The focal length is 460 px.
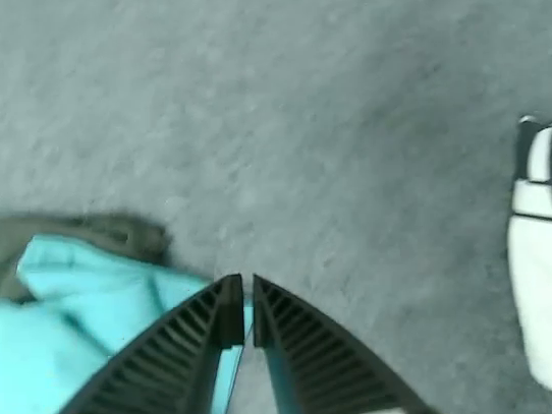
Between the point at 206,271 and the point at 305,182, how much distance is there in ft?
0.262

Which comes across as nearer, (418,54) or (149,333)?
(149,333)

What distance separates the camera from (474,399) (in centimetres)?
27.2

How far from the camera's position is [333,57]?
0.890 ft

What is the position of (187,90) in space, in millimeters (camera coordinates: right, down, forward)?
(-53, -71, 280)

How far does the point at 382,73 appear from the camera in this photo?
10.55 inches

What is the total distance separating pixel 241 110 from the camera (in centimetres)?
27.7

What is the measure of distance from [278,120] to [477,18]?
12.3 centimetres

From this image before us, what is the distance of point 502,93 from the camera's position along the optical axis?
26.4 cm

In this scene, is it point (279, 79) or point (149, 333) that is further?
point (279, 79)

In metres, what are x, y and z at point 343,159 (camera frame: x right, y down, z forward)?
(0.040, -0.028, 0.272)

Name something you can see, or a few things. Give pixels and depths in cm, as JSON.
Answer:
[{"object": "dark garment", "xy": [66, 234], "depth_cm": 27.2}]

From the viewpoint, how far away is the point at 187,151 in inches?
11.03

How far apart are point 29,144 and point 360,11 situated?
0.216 meters

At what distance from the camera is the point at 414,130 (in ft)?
0.881

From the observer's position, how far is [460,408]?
0.273 m

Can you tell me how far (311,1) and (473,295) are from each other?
0.636 feet
